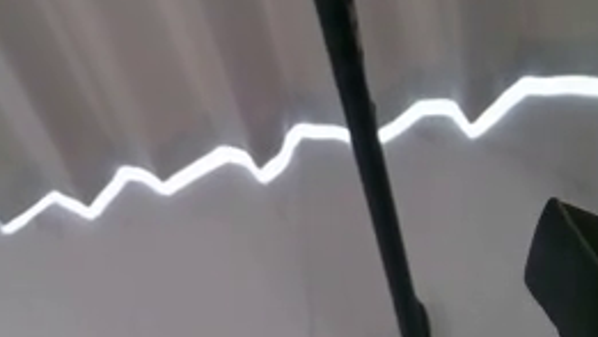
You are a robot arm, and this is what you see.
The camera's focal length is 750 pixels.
Measured in 3D, the distance from the point at [441, 326] to the point at [482, 88] is 1.7 feet.
The point at [170, 17] lies at a distance from the point at [17, 189] of about 1.6 feet.
The point at [441, 326] has a depth from the camera of 3.5 feet.
The camera sees the point at [207, 106] at a depth of 4.8 feet.
